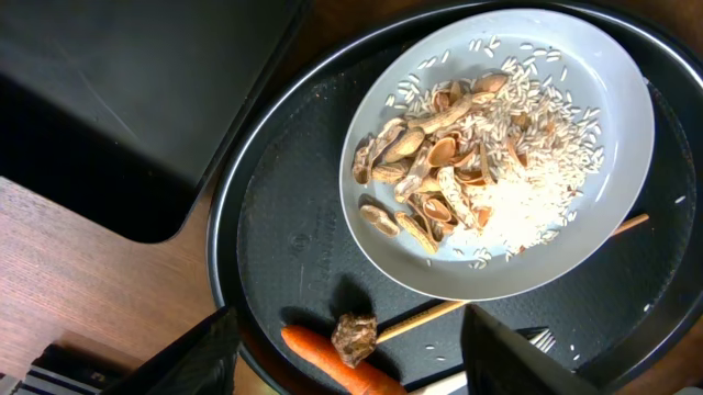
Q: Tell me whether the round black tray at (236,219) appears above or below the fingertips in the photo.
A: Above.
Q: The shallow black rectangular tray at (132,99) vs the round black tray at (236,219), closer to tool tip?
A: The round black tray.
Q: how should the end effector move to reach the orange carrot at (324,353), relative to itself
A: Left 2.1 centimetres, down 15.8 centimetres, forward 12.4 centimetres.
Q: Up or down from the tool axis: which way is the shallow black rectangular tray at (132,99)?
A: Up.
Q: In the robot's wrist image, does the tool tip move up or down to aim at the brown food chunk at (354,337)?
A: Down.
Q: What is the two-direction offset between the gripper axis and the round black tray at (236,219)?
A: Left 8.0 centimetres, down 5.0 centimetres.
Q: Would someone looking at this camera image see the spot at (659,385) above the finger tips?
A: No.
